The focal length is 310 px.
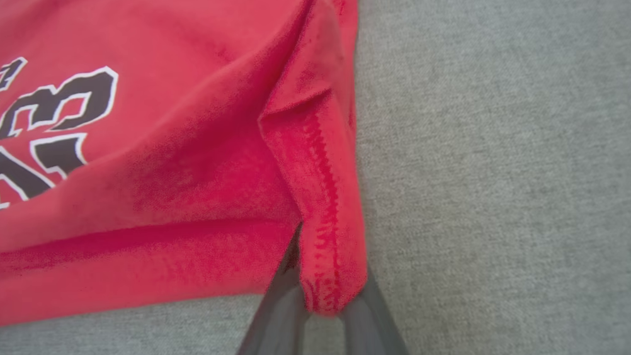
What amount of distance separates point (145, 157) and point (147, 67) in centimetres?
6.2

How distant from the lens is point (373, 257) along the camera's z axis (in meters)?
0.093

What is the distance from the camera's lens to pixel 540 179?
0.285ft

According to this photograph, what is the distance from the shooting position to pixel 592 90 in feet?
0.303

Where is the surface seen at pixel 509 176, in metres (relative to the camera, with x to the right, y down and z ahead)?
(0.058, 0.000, 0.089)

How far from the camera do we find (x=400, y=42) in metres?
0.119

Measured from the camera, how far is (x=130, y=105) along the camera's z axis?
13.3 centimetres

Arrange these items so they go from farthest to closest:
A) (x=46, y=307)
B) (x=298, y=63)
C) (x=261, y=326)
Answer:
(x=46, y=307) → (x=298, y=63) → (x=261, y=326)

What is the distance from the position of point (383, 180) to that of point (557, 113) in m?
0.058

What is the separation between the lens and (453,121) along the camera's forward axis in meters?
0.100

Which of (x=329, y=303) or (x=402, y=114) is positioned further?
(x=402, y=114)

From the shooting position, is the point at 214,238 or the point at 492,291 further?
the point at 214,238

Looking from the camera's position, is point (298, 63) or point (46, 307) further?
point (46, 307)

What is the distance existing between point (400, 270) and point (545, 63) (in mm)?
84

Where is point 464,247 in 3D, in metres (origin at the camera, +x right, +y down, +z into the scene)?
(0.043, 0.020, 0.087)

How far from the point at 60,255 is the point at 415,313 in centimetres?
13.3

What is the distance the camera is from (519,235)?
0.084 metres

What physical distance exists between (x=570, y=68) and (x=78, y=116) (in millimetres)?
191

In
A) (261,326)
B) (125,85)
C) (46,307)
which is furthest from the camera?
(125,85)

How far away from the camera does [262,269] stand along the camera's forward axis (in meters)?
0.100

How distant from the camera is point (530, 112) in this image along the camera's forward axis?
0.095 meters

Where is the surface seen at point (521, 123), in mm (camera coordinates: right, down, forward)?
(64, -17, 94)

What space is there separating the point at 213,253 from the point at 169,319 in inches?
1.14
